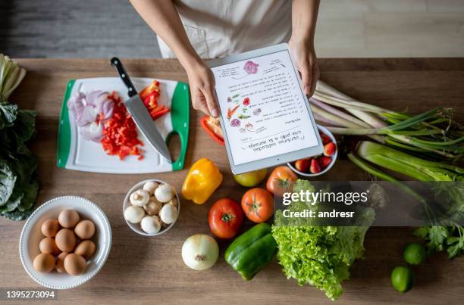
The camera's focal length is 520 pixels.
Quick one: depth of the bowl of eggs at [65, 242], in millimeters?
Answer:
It's about 1200 mm away.
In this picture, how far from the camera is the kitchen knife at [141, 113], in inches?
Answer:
It's roughly 52.1 in from the lens.
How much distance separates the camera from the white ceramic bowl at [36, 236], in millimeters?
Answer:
About 1223 mm.
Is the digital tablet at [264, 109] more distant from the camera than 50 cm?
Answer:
Yes.
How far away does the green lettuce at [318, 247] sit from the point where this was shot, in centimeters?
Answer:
That's 110.8 cm.
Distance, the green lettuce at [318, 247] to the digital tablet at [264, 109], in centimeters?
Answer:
32.1 cm or so.
